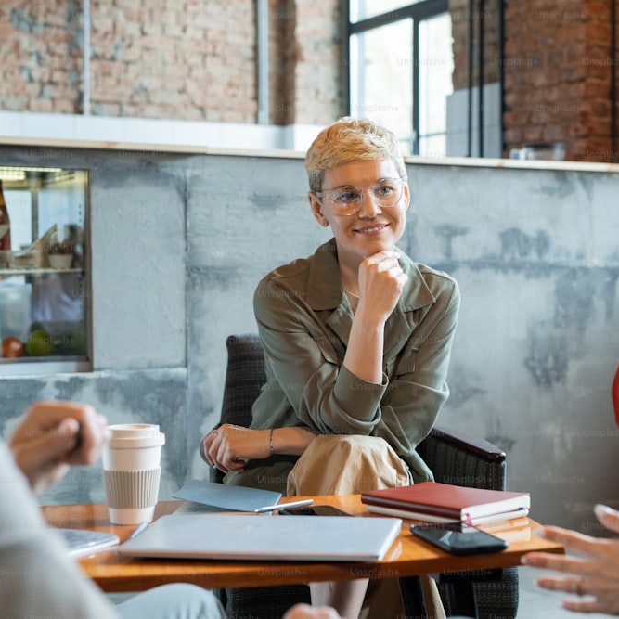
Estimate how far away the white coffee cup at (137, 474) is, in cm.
144.9
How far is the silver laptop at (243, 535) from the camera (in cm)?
128.3
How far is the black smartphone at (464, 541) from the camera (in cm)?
130.6
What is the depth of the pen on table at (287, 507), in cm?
151.3
